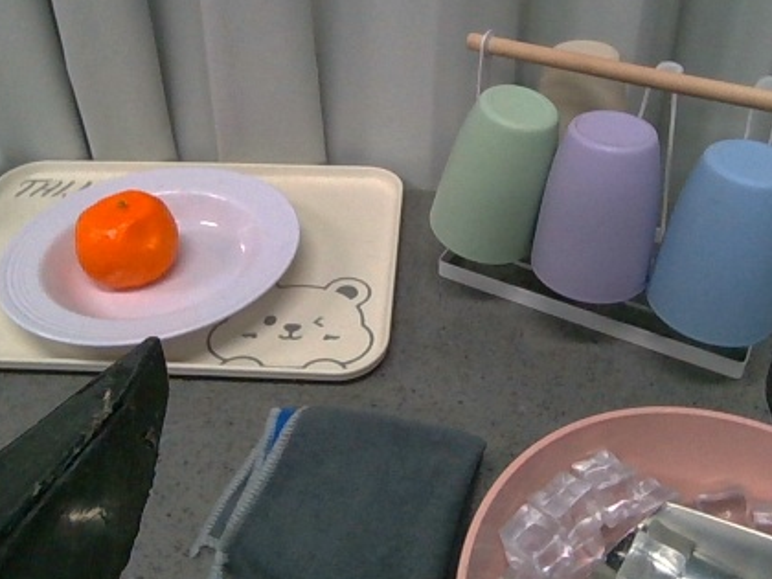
Input: By how much, and which way, is the cup rack near (594, 63) off to the side of the gripper (centimeters)?
Output: right: 13.0
Input: Say whether the folded grey cloth near (346, 504) is less than 60 cm from the pincer tips.
Output: yes
Input: What is the depth gap between the gripper fingertips and the cup rack near (594, 63), along the approach direction only (centimeters)?
Output: 40.6
